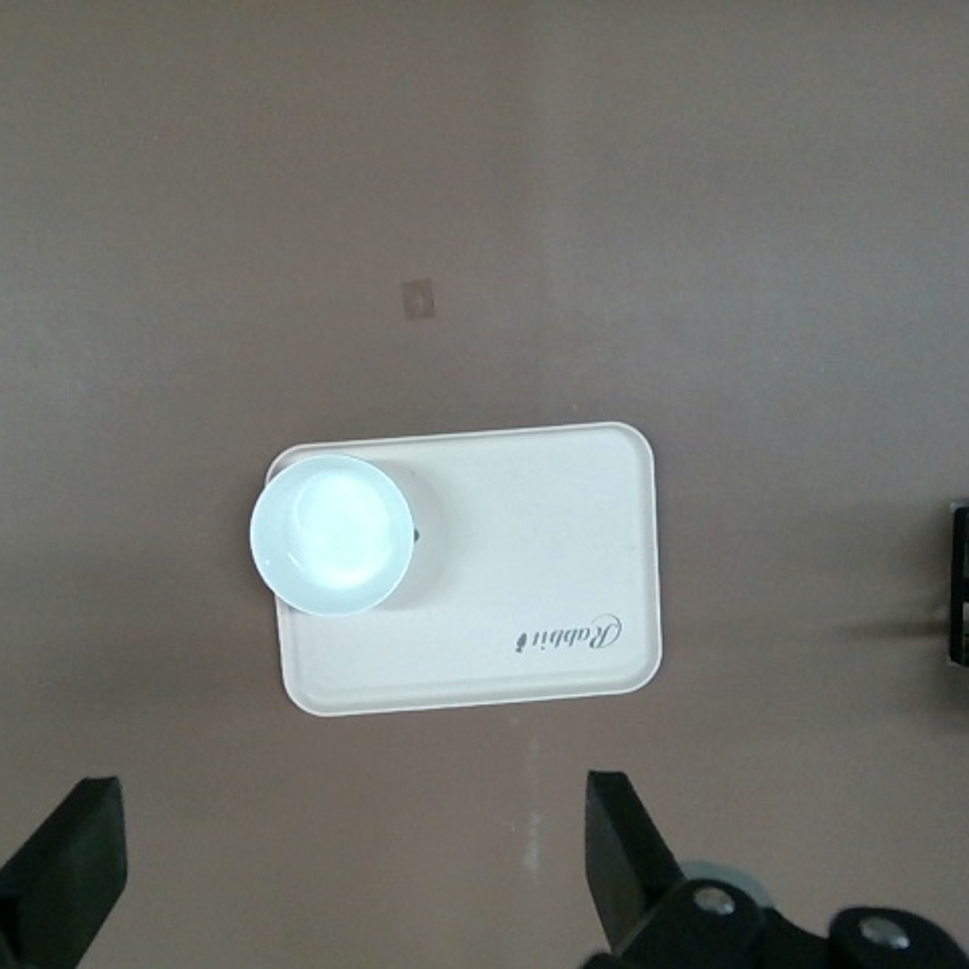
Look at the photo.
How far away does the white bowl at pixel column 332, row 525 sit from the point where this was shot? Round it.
The white bowl at pixel column 332, row 525 has a depth from the camera of 0.60 m.

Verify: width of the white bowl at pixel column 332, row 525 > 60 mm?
Yes.

